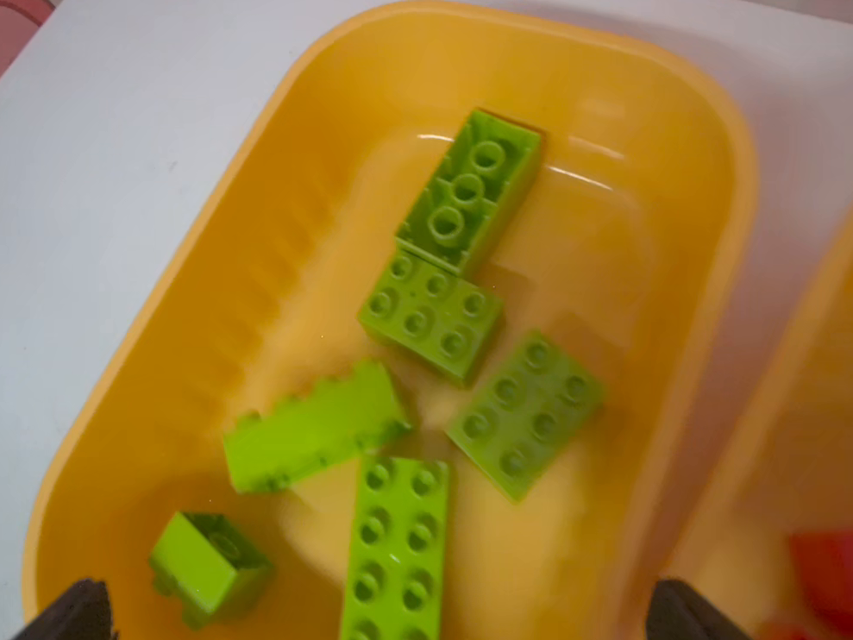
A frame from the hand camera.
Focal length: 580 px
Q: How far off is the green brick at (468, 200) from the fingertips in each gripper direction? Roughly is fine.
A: 42 mm right; 10 mm up; 159 mm forward.
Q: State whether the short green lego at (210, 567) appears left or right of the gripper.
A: Left.
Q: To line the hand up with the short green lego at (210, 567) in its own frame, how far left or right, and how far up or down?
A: 52 mm left; 81 mm down.
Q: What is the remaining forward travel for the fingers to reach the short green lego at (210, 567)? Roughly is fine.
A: About 73 mm.
